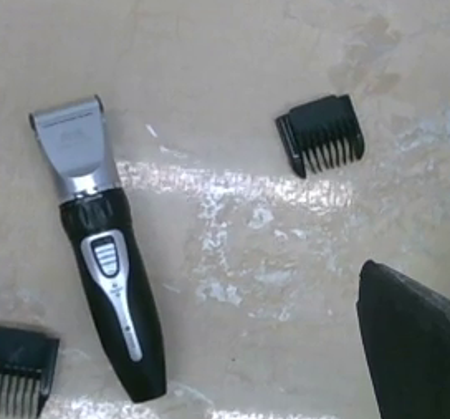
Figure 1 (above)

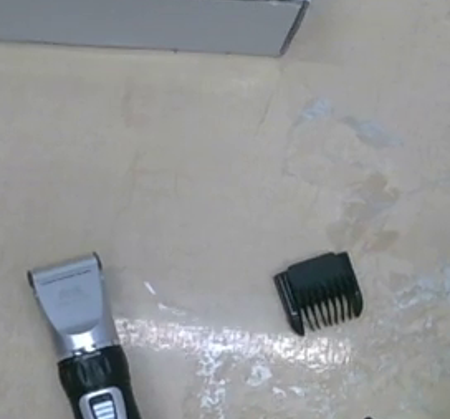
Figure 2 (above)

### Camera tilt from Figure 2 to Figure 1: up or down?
Down.

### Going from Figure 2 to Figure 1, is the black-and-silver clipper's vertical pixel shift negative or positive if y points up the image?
Positive.

